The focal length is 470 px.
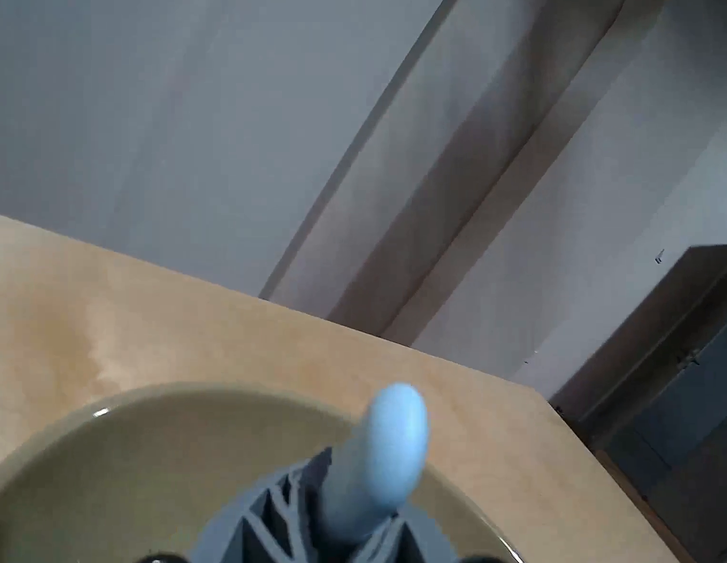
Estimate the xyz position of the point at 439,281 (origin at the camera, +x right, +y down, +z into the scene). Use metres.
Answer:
(0.340, -0.008, 2.081)

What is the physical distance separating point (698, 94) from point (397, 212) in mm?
1481

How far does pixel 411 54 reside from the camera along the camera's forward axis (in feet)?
5.203

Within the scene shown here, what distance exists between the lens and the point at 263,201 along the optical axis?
1441mm

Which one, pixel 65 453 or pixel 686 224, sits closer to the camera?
pixel 65 453

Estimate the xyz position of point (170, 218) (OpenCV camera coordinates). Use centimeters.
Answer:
(-56.7, -19.4, 135.1)

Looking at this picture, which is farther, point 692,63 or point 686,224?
point 686,224

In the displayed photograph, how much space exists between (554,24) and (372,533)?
208.0 centimetres

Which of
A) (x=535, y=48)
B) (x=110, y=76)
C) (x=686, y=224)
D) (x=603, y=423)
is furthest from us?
(x=603, y=423)

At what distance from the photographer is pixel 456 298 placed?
80.41 inches

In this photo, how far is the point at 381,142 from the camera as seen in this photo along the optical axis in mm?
1712

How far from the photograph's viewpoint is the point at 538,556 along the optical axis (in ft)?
1.226

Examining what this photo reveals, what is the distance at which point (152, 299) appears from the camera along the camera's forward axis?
35.6cm

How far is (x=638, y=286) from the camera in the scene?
314.0 centimetres

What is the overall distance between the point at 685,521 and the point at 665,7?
3431 millimetres

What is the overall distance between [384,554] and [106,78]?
1.452 m

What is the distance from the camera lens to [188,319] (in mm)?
363

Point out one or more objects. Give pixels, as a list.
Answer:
- pale blue utensil (384, 458)
